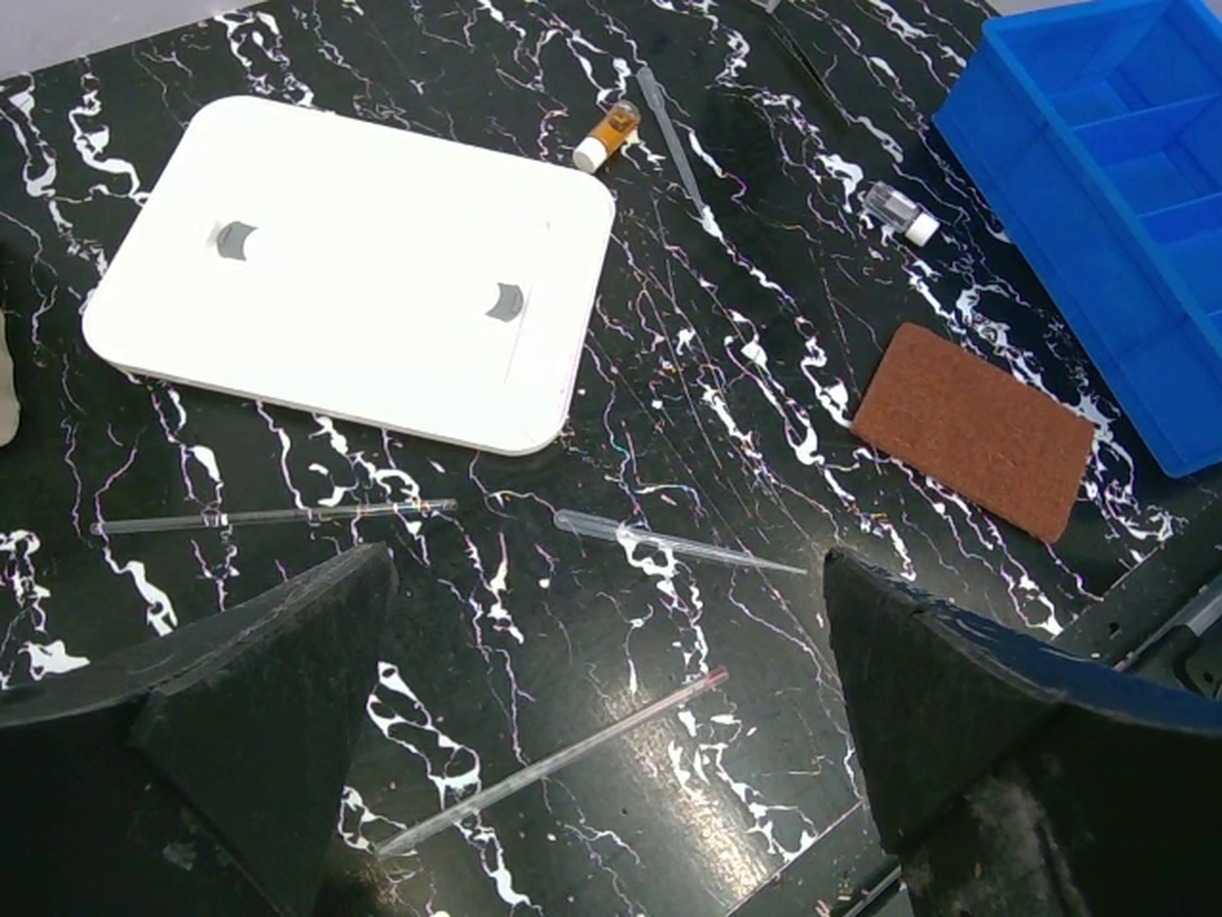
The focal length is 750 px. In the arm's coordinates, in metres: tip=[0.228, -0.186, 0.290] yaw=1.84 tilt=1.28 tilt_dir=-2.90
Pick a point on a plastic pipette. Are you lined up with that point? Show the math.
Plastic pipette: pixel (669, 545)
Going straight down, the gripper lands at: (548, 706)
Gap right in the image ≈ 0.066 m
Gap up in the image ≈ 0.093 m
Image right, in the arm's axes = (cos(yaw), sin(yaw)) = (cos(1.84), sin(1.84)) = (-0.266, 0.964)
Image up, in the arm's axes = (-sin(yaw), cos(yaw)) = (-0.964, -0.266)
Move = gap right × image right + gap up × image up = 0.066 × (-0.266, 0.964) + 0.093 × (-0.964, -0.266) = (-0.107, 0.039) m
Goal = tip + move = (0.228, -0.186) + (-0.107, 0.039) = (0.121, -0.147) m
Distance to move = √((-0.107)² + 0.039²) = 0.114 m
Lined up (within 0.02 m)? 0.114 ≥ 0.02, so no
